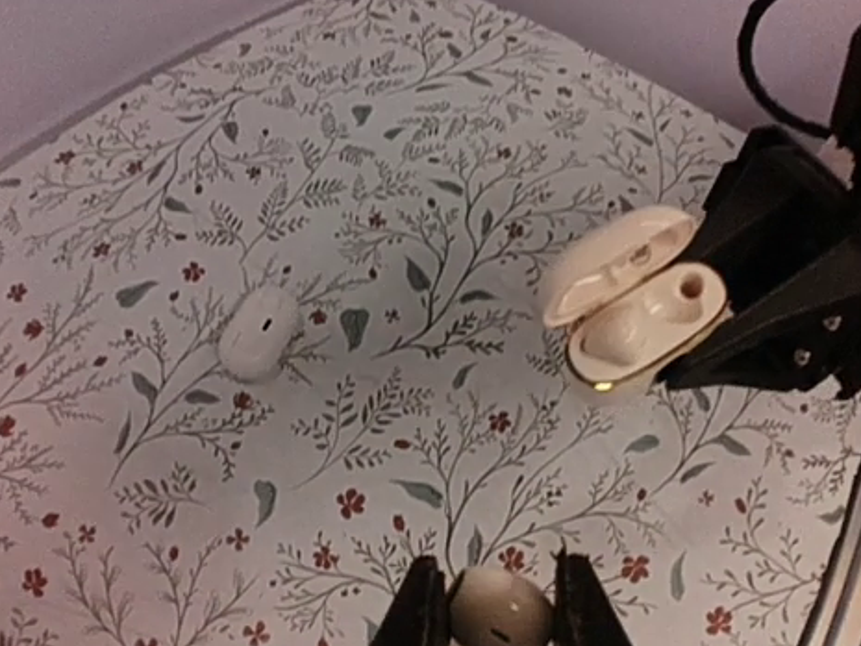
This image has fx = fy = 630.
Based on the photo, the length of the hinged lid at pixel (617, 256) is estimated at 0.048m.
In this photo, of the white oval earbud at pixel (500, 617) and the hinged lid at pixel (617, 256), the more distant one is the hinged lid.
The estimated width of the hinged lid at pixel (617, 256) is 0.019m.
The z-distance from the camera to the charging case at pixel (634, 308) is 0.172m.
A gripper closing on the charging case at pixel (634, 308) needs an opening of about 0.045m.
